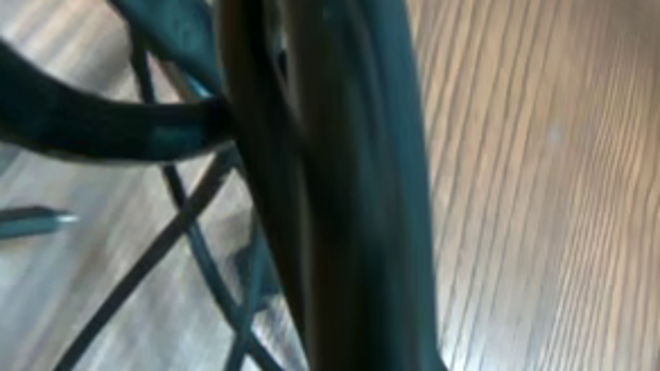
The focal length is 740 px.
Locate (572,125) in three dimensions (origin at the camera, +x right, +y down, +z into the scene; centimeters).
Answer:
(12.4, -3.1, 36.5)

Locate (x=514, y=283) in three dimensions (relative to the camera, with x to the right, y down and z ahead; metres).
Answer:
(0.083, 0.044, 0.329)

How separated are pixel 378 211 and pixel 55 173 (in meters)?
0.206

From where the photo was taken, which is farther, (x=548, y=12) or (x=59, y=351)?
(x=548, y=12)

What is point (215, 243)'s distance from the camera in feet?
0.876

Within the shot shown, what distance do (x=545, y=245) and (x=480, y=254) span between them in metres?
0.041

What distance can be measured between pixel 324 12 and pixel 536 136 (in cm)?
30.1

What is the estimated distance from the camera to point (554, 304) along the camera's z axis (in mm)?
338

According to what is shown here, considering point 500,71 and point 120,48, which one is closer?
point 120,48

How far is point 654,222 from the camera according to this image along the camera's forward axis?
0.382m

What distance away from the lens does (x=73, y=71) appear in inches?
9.94

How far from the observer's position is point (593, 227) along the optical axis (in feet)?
1.179

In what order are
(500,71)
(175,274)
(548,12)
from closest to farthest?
1. (175,274)
2. (500,71)
3. (548,12)

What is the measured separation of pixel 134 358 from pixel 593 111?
25.4 centimetres

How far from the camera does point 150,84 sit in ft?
0.855

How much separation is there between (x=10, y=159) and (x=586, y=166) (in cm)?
26.2

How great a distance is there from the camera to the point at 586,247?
35.5 cm

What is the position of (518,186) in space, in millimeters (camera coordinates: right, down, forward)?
(89, 0, 341)

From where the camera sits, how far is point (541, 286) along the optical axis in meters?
0.336

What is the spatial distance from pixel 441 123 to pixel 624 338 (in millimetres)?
143

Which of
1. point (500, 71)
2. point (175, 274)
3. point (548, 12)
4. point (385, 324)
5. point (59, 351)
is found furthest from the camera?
point (548, 12)

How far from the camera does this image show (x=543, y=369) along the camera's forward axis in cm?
32.9

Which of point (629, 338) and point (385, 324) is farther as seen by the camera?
point (629, 338)
